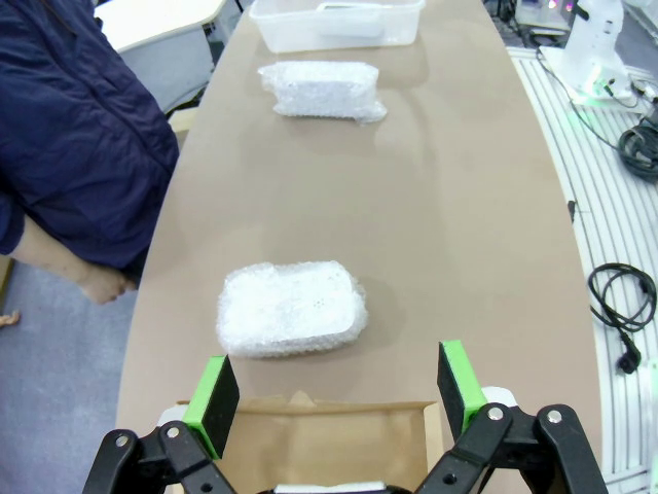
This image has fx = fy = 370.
> Estimate how far from the lens the point at <636, 289> is. No need to be exact.
~502 millimeters
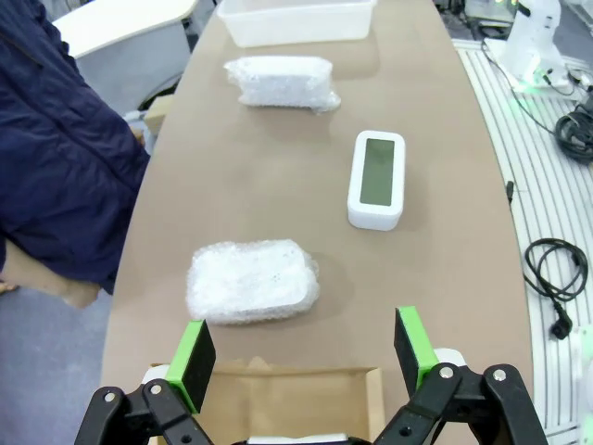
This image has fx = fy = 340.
> Estimate how far from the lens the point at <46, 324> is. No need to be exact.
~1510 millimeters
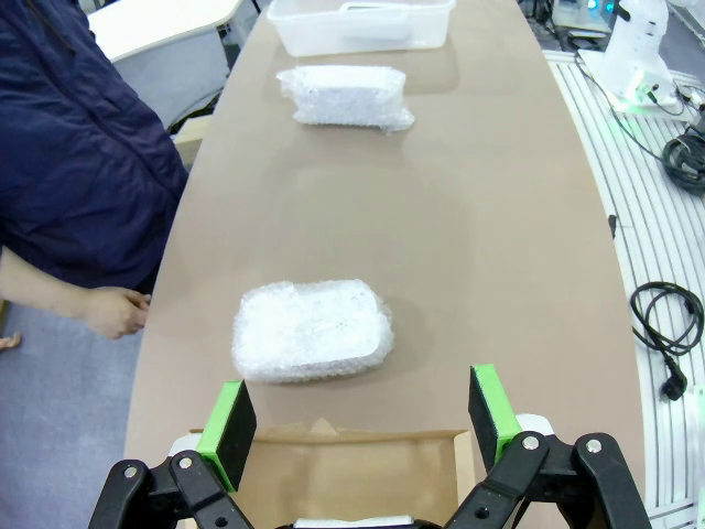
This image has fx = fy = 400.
> Estimate how far from the lens the point at <644, 378> is. No need to be exact.
~470 millimeters
